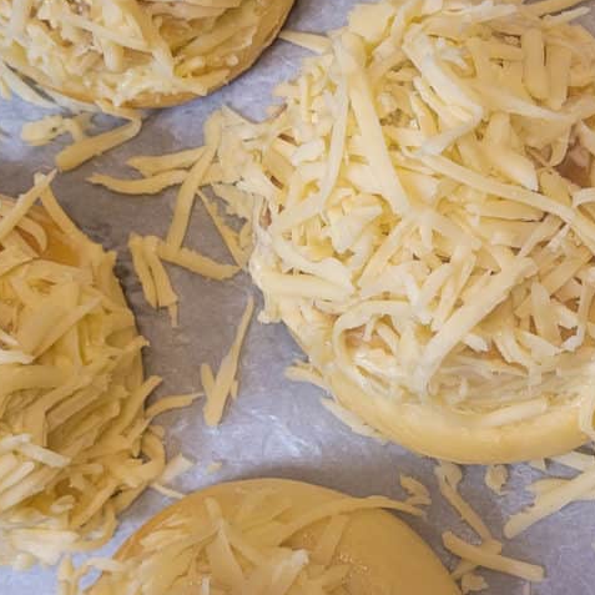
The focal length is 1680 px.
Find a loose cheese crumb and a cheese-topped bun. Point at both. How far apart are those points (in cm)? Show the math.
Loose cheese crumb: at (226, 372), depth ≈ 35.2 cm
Cheese-topped bun: at (469, 227), depth ≈ 29.7 cm
Gap in the image plane ≈ 6.0 cm
Depth gap = 35.2 - 29.7 = 5.5 cm
Distance = sqrt(gap in the image plane^2 + depth gap^2) = sqrt(6.0^2 + 5.5^2) = 8.1 cm
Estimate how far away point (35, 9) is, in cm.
32.4
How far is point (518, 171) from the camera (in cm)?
29.5
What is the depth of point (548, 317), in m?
0.302
